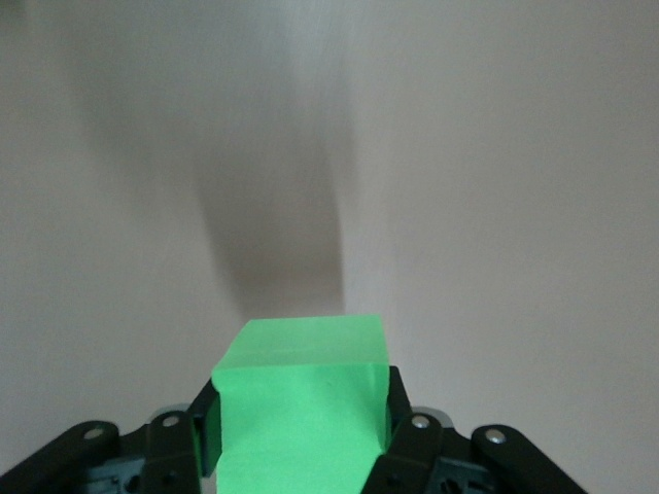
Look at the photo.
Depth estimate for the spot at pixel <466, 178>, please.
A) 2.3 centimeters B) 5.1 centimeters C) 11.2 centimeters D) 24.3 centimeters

D

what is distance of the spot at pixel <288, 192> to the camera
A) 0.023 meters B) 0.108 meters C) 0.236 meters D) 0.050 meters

C

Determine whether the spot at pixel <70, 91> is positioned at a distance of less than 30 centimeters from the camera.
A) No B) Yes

B

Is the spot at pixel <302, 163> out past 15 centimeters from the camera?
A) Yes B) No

A

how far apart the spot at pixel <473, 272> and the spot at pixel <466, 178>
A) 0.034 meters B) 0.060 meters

B

